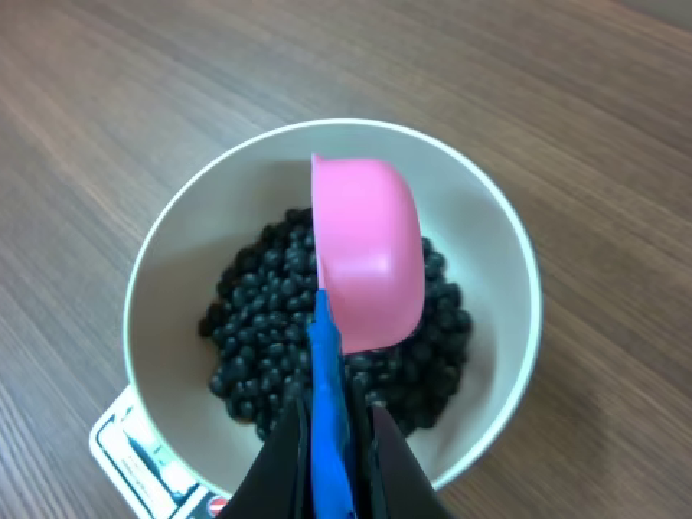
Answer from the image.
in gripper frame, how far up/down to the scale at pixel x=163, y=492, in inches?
down: 5.8
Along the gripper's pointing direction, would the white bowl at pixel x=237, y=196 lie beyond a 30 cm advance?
no
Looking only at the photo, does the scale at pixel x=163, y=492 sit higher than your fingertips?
no
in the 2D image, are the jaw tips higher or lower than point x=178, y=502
higher
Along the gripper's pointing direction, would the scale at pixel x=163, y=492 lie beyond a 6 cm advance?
yes
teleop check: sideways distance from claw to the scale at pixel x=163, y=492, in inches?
left: 3.8
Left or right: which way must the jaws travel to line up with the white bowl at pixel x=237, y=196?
left
